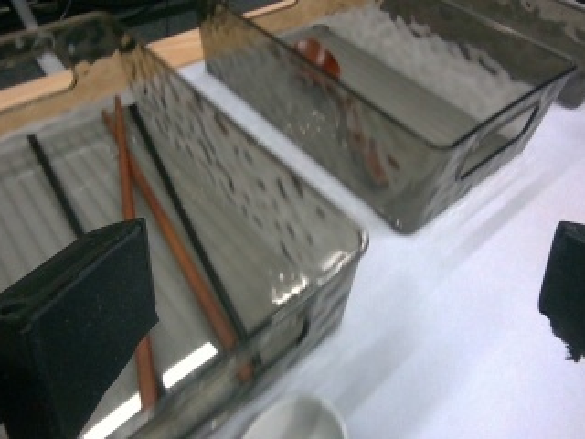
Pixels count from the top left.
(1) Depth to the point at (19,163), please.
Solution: about 29.1 cm
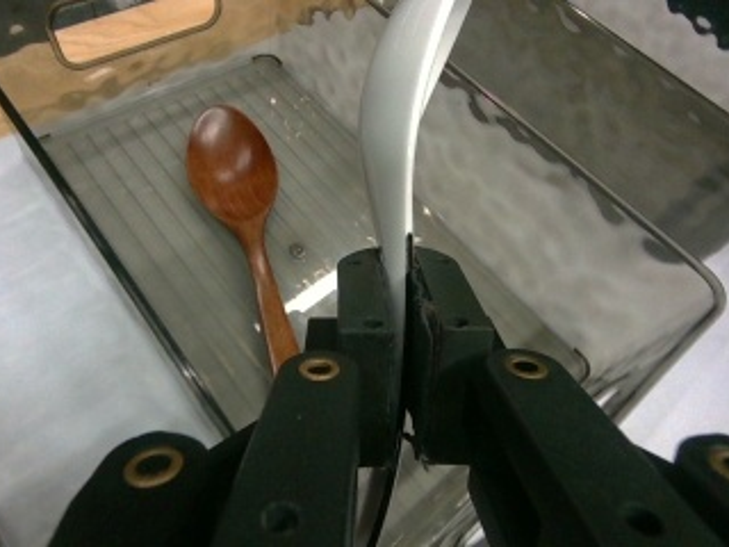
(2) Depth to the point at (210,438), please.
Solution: about 18.5 cm
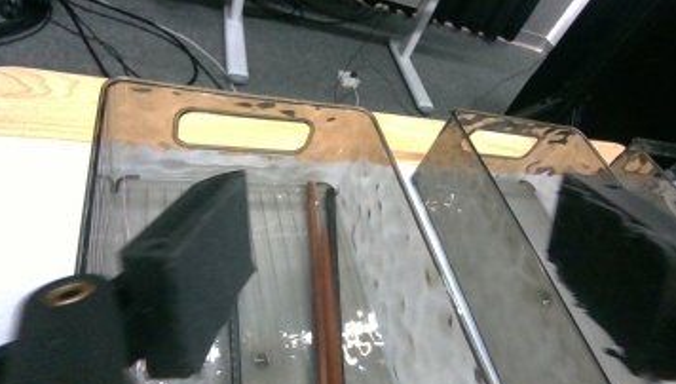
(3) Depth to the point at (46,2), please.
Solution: about 127.9 cm
